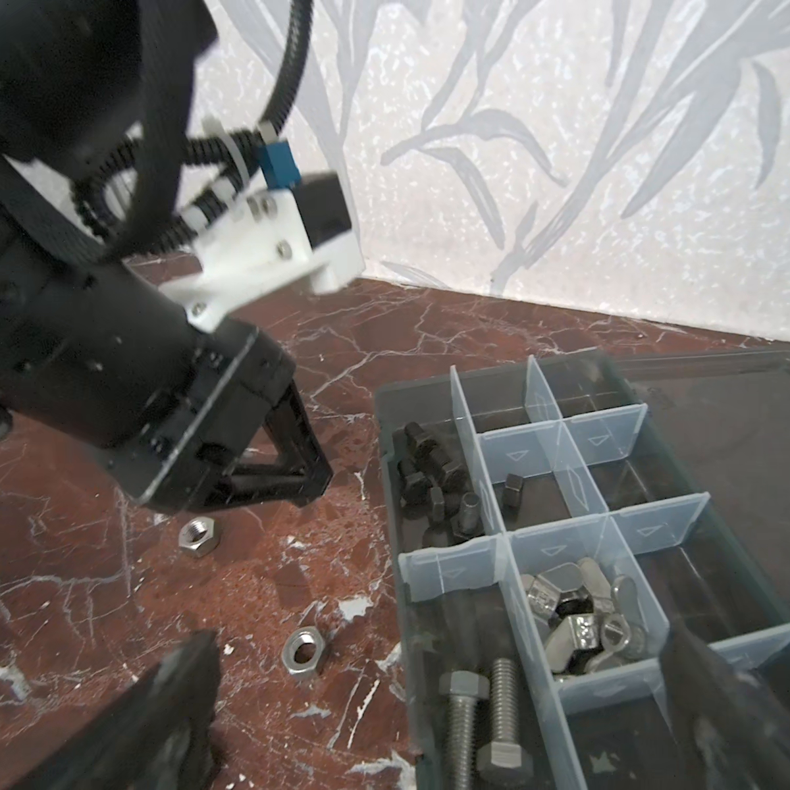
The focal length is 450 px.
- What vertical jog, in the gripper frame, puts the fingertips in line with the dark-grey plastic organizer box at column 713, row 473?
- Down 11.6 centimetres.
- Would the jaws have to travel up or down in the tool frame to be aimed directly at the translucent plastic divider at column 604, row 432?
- Down.
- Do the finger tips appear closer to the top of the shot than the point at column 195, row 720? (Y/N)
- Y.
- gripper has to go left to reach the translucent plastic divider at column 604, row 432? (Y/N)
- N.
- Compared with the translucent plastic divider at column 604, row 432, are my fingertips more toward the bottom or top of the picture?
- Bottom.
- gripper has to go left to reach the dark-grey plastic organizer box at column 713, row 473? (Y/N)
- N.
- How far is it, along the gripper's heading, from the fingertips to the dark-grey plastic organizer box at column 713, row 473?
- 21.8 centimetres.
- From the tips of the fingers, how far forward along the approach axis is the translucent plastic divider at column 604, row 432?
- 22.0 centimetres.
